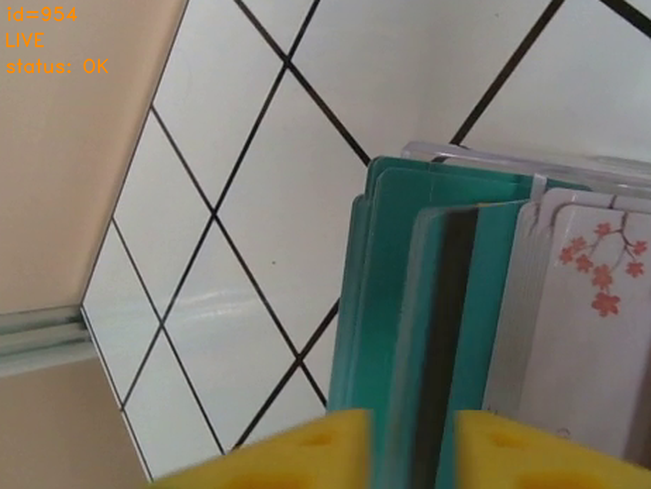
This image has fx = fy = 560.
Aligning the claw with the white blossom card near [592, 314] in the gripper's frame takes 0.037 m to the right and 0.007 m up.
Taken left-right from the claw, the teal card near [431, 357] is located 0.004 m to the right.
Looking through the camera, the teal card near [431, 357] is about 0.118 m away.
